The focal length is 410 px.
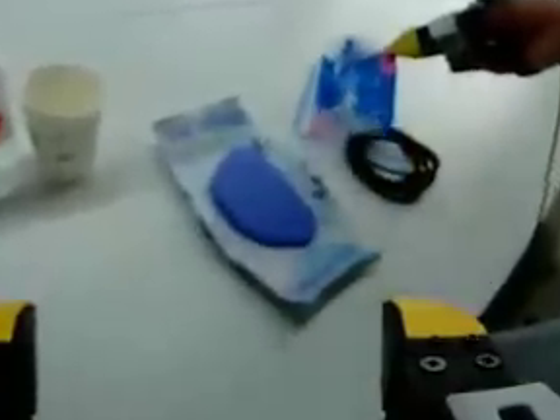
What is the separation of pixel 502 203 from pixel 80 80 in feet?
1.644

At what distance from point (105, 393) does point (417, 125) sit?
483mm

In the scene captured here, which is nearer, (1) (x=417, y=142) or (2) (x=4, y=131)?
(2) (x=4, y=131)

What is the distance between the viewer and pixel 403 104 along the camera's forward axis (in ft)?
1.845

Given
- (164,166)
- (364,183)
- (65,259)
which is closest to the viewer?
(65,259)

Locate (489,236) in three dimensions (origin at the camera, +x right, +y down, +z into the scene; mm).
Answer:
(243, 40, 438)

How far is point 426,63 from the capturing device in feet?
2.262

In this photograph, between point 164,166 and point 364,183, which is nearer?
point 164,166

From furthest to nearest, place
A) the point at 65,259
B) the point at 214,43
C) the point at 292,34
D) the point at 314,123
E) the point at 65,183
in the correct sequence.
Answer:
the point at 292,34 > the point at 214,43 > the point at 314,123 > the point at 65,183 > the point at 65,259

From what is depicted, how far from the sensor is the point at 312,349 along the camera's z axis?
0.299 m

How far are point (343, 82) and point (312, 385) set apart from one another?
0.351 m

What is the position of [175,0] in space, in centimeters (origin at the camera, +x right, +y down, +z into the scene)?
(-15.9, -32.7, 57.5)

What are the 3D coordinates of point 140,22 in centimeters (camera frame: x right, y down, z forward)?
(-19.0, -25.8, 50.6)

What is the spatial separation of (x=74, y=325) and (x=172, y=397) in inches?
3.22

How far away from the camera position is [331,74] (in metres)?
0.484

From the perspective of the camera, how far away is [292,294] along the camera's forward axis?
30.1 centimetres

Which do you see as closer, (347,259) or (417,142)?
(347,259)

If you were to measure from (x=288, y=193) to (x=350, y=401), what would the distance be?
7.49 inches

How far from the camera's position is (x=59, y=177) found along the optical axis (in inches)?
12.05

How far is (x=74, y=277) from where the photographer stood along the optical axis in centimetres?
27.2

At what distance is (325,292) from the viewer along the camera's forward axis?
1.094 feet

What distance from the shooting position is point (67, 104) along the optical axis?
267 mm

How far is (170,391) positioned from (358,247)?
0.647 feet
